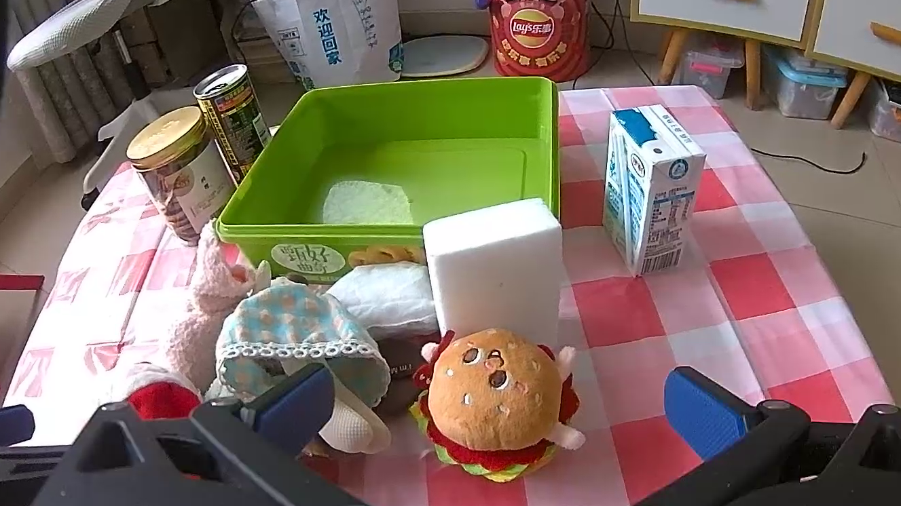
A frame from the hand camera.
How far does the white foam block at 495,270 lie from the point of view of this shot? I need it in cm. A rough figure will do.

26 cm

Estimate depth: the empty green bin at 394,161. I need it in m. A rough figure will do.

0.48 m

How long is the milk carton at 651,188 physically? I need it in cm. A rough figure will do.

12 cm

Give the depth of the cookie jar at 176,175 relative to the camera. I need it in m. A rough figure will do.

0.37 m

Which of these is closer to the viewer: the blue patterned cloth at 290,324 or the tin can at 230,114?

the blue patterned cloth

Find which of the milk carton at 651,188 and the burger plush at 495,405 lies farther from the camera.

the milk carton

